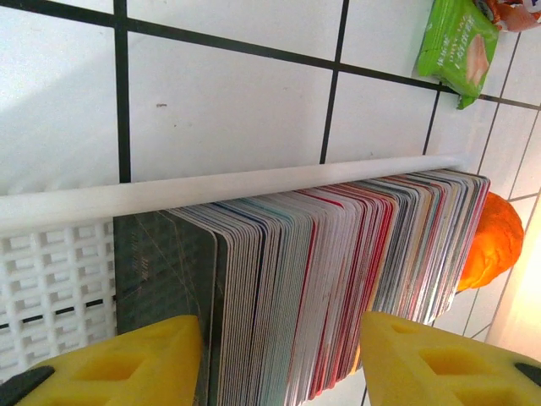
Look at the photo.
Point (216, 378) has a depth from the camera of 10 centimeters.
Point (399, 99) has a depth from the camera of 20 centimeters.
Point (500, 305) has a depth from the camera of 48 centimeters.
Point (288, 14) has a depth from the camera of 14 centimeters.
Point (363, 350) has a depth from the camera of 9 centimeters.
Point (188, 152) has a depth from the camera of 13 centimeters.
